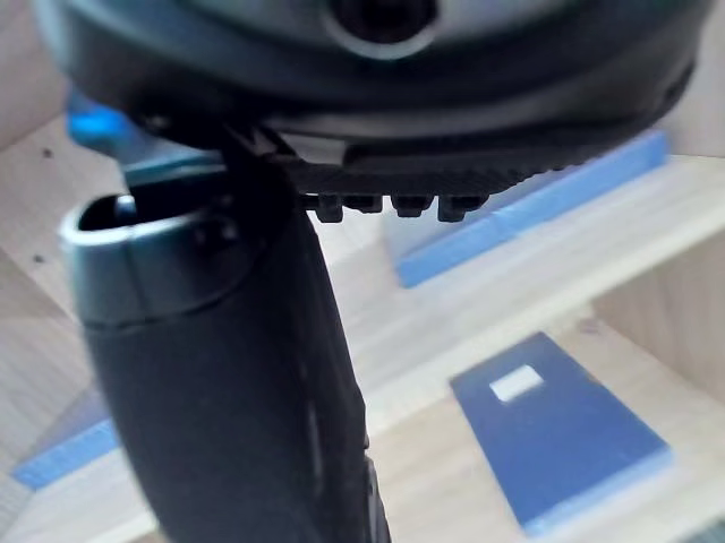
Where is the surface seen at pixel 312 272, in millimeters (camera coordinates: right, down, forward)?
(-11, -1, 65)

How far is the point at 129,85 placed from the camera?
4.5 cm

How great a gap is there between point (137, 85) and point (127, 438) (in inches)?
2.13

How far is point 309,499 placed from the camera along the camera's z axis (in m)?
0.065

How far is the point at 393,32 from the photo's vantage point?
4.1cm

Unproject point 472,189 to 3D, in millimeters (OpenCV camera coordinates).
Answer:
(23, -20, 76)

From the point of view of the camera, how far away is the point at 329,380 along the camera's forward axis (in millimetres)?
67

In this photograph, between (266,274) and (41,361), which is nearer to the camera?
(266,274)

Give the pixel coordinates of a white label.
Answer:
(518, 384)

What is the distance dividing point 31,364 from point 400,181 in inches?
24.84

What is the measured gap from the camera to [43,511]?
1.077 ft

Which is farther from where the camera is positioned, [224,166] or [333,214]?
[333,214]

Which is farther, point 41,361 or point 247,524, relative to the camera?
point 41,361

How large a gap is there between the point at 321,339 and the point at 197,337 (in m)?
0.022

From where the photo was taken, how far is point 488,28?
0.135ft

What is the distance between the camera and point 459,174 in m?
0.068

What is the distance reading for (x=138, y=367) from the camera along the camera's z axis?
0.166 ft
